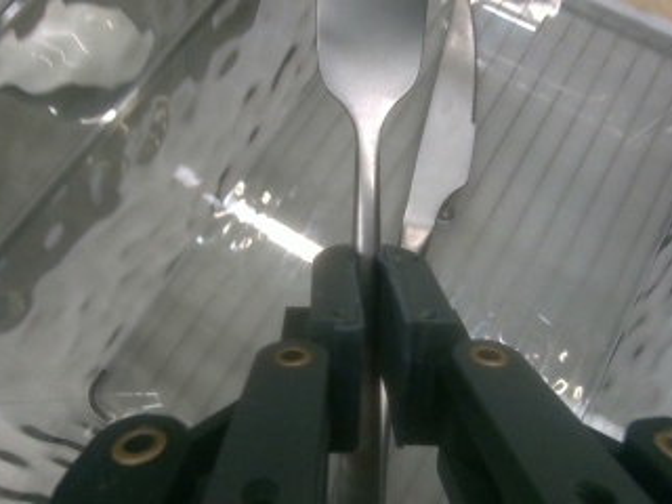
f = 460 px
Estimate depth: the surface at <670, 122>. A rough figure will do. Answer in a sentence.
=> Its depth is about 19 cm.
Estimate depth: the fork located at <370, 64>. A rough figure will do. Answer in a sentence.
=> Its depth is about 9 cm.
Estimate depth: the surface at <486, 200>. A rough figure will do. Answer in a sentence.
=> Its depth is about 18 cm.
